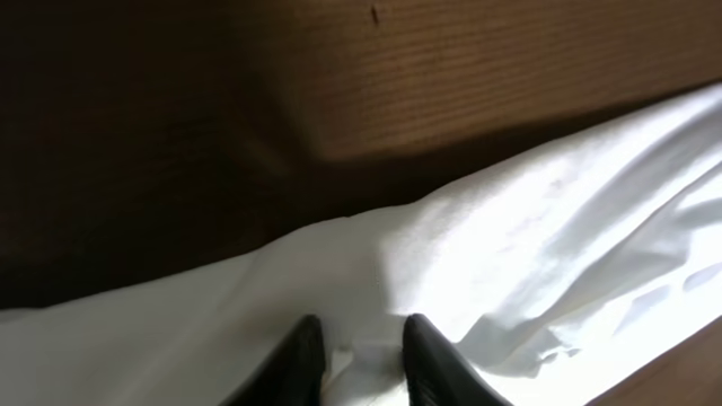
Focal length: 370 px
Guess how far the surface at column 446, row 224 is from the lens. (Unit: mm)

133

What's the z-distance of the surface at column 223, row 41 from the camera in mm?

109

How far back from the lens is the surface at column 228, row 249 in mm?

120

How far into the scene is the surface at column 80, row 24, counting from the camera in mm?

96

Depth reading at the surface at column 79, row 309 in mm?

102

